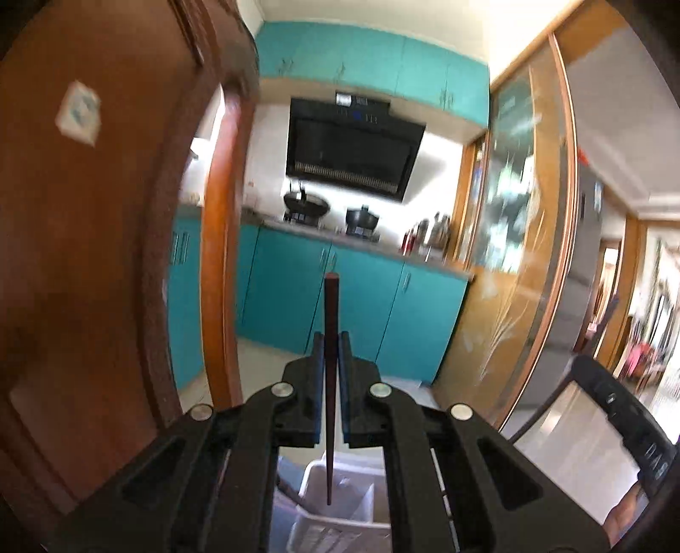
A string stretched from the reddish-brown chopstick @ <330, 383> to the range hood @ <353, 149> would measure 1.73 m.
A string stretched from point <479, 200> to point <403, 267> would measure 0.74 m.
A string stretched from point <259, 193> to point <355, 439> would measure 1.99 m.
